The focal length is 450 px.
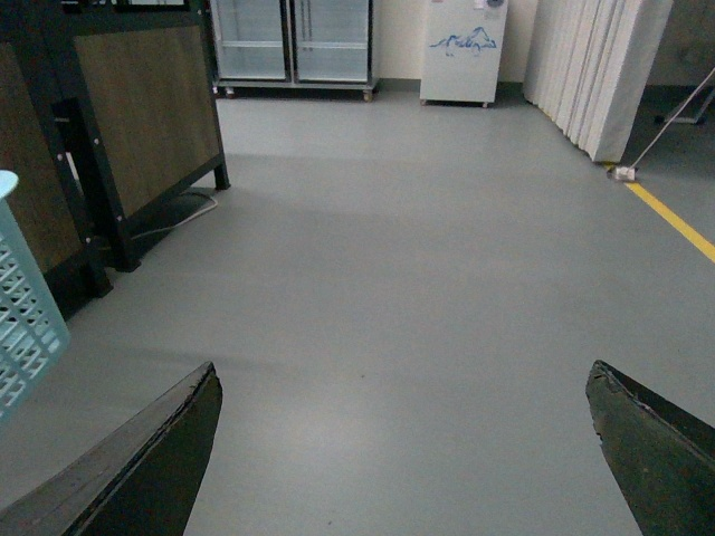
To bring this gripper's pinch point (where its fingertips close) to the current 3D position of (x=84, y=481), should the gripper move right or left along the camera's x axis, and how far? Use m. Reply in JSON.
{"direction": "left", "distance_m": 0.048}

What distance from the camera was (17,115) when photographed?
2.831 ft

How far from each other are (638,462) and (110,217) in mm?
1263

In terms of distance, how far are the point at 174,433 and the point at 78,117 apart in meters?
1.167

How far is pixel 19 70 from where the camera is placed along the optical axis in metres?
0.864

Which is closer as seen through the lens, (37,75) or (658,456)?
(658,456)

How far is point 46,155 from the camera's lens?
929 millimetres

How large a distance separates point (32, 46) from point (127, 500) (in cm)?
112.9

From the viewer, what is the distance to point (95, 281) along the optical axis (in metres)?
1.117

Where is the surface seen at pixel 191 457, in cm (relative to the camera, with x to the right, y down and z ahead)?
(-3.2, 3.5, 8.5)

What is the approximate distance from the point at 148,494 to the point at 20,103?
1.080 meters

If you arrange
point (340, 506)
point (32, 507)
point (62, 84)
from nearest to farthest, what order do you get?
point (32, 507)
point (340, 506)
point (62, 84)

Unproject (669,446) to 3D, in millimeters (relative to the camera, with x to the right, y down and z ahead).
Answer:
(53, 29, 75)

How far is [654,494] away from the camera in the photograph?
0.080 metres

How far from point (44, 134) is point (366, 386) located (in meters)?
0.851

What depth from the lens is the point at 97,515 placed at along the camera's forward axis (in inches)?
2.40

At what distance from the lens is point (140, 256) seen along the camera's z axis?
1.339m

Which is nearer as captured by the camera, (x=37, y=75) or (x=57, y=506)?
(x=57, y=506)

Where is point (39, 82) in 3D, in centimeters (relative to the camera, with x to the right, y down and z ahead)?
(-65.0, -39.1, 90.0)

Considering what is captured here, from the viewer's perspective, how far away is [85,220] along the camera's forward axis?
1.049 m

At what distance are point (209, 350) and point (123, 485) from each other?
3.179 feet

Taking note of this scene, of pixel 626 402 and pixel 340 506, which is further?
pixel 340 506

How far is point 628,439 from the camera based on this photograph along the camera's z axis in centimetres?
8.5

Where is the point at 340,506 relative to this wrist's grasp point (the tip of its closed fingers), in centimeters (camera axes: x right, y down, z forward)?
(-3.5, 32.9, 56.6)

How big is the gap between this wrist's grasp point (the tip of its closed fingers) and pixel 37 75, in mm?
1117

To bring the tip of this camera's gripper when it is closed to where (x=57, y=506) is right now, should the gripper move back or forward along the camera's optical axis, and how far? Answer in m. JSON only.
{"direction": "back", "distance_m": 0.040}

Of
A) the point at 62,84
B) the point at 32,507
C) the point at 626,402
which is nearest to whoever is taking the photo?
the point at 32,507
